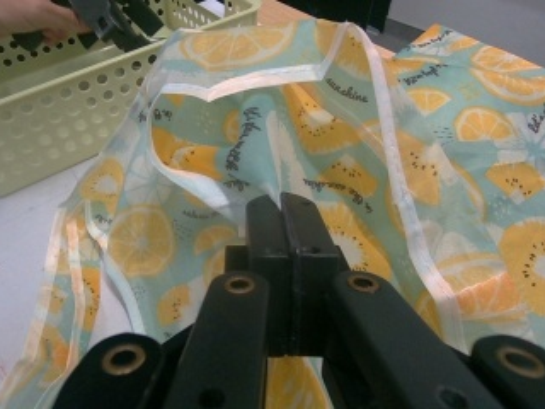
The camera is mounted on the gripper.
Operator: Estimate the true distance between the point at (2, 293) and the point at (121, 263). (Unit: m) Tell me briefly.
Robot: distance from the point at (2, 293) to the point at (121, 263) is roughly 0.093 m
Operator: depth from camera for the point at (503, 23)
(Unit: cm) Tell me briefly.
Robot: Seen from the camera, the point at (503, 23) lies at a depth of 141.1 cm.
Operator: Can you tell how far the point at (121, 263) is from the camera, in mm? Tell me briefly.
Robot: From where the picture was taken, the point at (121, 263) is about 230 mm away.
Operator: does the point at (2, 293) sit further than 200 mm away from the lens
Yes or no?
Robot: yes
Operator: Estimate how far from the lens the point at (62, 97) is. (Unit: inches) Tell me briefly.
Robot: The distance between the lens and the point at (62, 97) is 10.8 in.
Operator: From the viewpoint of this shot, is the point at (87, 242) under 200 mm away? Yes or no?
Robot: no
